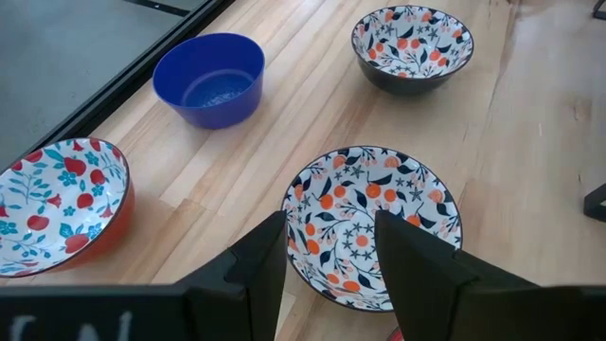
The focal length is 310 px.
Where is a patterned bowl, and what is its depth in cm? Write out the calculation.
Position in the image: (411, 41)
Opposite edges: (360, 66), (464, 26)
Size in pixels = √((464 - 360)² + (66 - 26)²) = 111 px
Physical size ≈ 11.8 cm
Depth = focal length · physical size / size in pixels = 310 · 11.8 / 111 = 33.0 cm
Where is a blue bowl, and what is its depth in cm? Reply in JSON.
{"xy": [209, 71], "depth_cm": 37.3}
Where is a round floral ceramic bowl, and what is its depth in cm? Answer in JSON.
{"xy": [361, 180], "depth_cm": 25.5}
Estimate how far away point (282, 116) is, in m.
0.338
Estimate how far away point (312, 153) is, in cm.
30.8
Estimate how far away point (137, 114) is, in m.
0.356
